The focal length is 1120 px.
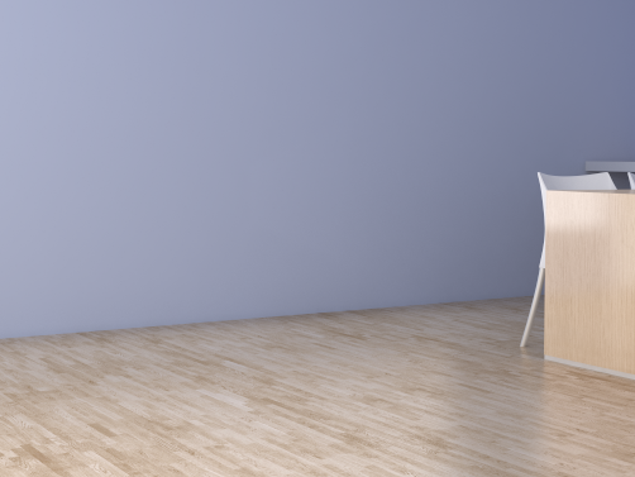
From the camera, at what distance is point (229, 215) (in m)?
5.85

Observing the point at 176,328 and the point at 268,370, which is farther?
the point at 176,328

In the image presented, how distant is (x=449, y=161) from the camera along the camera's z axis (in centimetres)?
655

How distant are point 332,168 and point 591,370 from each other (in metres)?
2.14

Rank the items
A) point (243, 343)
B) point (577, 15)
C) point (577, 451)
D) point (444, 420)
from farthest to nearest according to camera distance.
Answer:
point (577, 15)
point (243, 343)
point (444, 420)
point (577, 451)

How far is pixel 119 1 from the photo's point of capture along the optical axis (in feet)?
17.9

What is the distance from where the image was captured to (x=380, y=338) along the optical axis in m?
5.30

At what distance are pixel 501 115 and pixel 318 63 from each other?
1315 mm

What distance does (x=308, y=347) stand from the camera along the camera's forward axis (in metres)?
5.05

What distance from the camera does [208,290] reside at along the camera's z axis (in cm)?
582

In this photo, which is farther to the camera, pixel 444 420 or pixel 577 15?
pixel 577 15

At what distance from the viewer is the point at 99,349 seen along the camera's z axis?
500 cm

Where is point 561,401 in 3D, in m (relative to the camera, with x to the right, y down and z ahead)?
(0.85, 0.57, 3.92)

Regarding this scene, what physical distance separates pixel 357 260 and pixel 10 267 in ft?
6.22

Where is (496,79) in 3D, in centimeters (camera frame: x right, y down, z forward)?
(108, -96, 669)

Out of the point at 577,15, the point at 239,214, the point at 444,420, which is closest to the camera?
the point at 444,420

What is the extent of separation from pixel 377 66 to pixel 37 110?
75.8 inches

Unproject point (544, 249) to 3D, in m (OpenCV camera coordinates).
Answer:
(1.01, 0.05, 4.95)

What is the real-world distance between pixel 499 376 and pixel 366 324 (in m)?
1.44

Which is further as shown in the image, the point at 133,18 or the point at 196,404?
the point at 133,18

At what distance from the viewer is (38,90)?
530cm

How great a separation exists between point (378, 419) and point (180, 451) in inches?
27.6

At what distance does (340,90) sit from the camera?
6136 millimetres
